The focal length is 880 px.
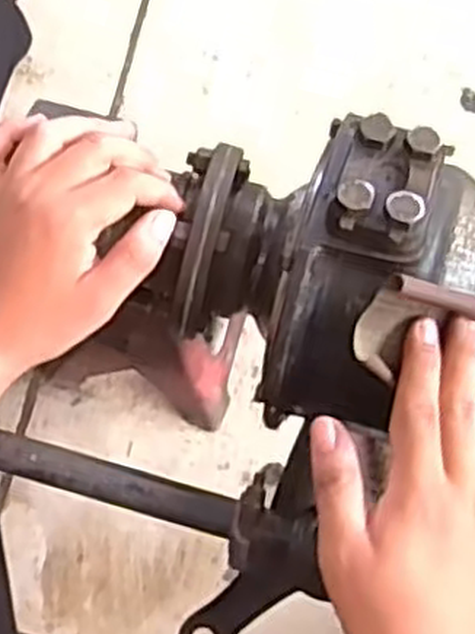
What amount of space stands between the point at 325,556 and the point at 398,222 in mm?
166

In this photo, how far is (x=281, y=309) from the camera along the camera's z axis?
1.588 ft

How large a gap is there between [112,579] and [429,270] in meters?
0.468

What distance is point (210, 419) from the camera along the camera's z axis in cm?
82.2

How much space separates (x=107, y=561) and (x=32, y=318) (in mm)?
396

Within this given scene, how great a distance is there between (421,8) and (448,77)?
82mm

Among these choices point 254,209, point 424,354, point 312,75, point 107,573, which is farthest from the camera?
point 312,75

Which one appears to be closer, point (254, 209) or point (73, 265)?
point (73, 265)

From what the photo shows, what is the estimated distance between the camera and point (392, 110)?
88.6 centimetres

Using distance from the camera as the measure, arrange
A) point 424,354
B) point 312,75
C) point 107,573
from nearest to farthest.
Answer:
point 424,354 < point 107,573 < point 312,75

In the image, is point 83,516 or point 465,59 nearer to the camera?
point 83,516

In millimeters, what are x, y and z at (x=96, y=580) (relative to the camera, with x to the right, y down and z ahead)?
(-125, 231, 804)

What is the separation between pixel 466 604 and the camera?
17.35 inches

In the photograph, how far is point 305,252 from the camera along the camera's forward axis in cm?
46.9

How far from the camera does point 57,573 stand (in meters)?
0.805

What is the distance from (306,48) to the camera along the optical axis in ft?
2.945

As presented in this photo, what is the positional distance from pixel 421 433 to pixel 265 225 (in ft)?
0.500

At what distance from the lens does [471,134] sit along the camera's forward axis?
88.9 cm

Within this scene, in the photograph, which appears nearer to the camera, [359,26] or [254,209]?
[254,209]

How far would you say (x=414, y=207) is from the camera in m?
0.442

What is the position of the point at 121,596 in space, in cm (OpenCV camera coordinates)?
(-10.3, 24.3, 80.2)

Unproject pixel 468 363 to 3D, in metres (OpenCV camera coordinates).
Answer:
(0.118, 0.023, 0.473)

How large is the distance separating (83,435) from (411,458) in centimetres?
44.4
